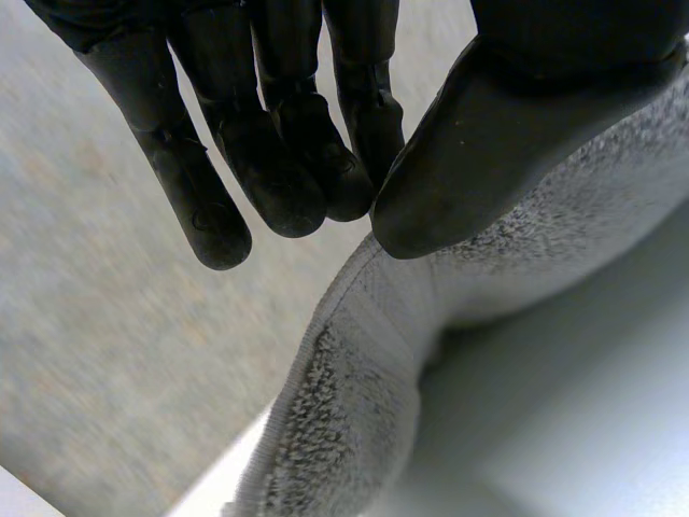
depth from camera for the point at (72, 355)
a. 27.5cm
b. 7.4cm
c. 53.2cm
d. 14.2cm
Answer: c
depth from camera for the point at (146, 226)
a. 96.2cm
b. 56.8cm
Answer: b
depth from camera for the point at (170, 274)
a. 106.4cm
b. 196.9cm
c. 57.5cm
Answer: c
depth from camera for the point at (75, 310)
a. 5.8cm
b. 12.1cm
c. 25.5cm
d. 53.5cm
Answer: d
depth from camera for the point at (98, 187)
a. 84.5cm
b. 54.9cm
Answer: b
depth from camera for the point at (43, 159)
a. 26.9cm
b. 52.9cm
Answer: b
